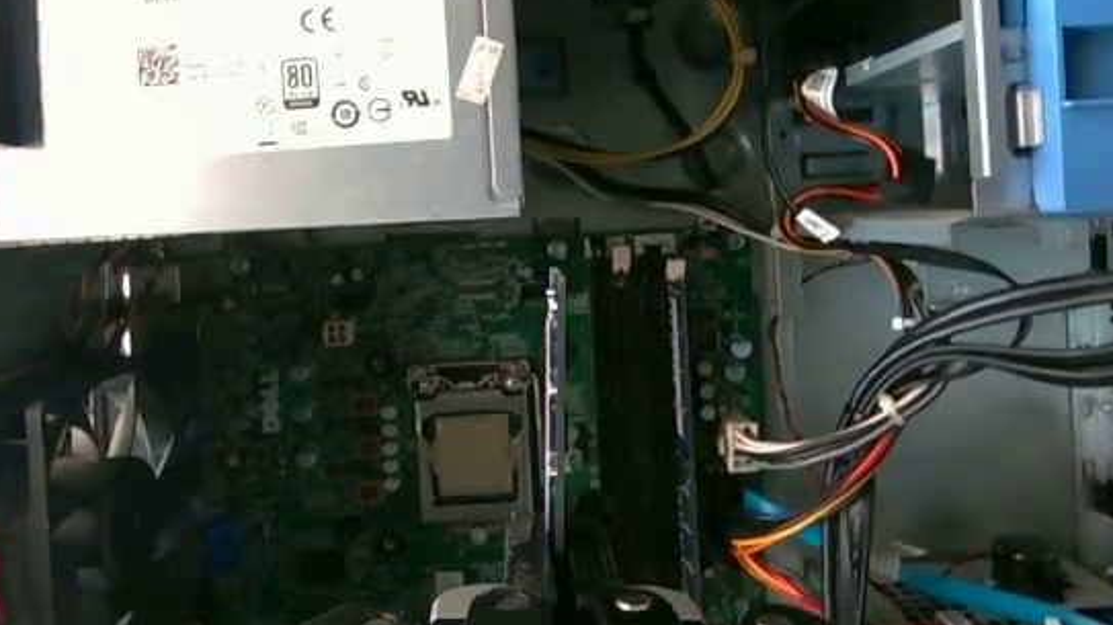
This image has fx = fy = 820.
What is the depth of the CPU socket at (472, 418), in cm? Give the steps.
Physical span: about 6.4 cm
Endpoints: (471, 362), (476, 520)
Span in pixels = sqrt((476 - 471)^2 + (520 - 362)^2) = 158 px
Depth = focal length * physical span / span in pixels = 820 * 6.4 / 158 = 33.2 cm
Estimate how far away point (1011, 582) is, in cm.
31.0
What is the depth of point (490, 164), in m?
0.19
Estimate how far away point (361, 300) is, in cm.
33.4
